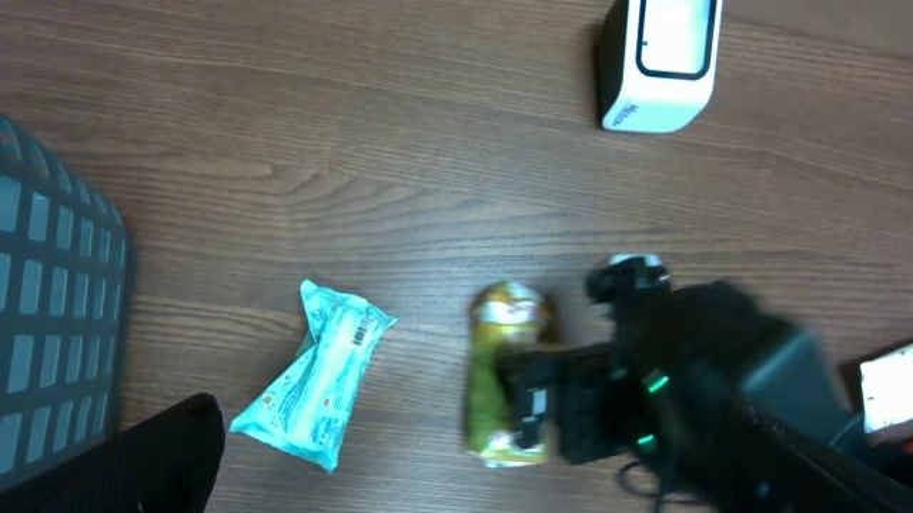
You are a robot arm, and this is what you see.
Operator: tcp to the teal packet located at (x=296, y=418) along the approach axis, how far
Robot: The teal packet located at (x=296, y=418): 178 millimetres.
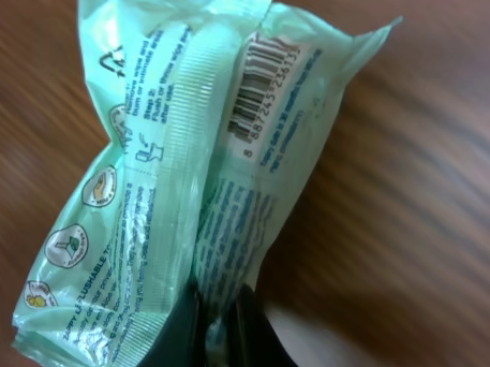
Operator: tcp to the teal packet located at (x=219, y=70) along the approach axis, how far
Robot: The teal packet located at (x=219, y=70): 13 millimetres.
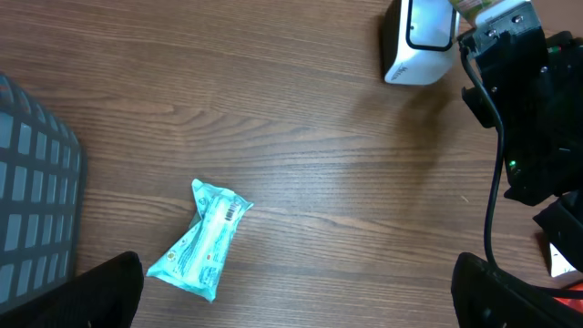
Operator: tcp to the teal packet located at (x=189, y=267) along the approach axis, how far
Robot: The teal packet located at (x=189, y=267): 178 millimetres.
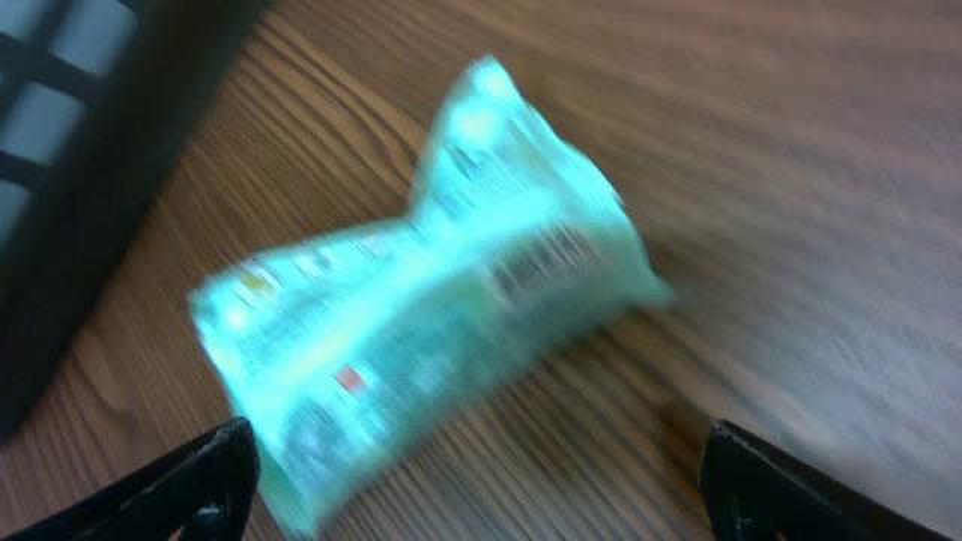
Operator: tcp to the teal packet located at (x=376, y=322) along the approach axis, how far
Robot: The teal packet located at (x=376, y=322): 34 millimetres.
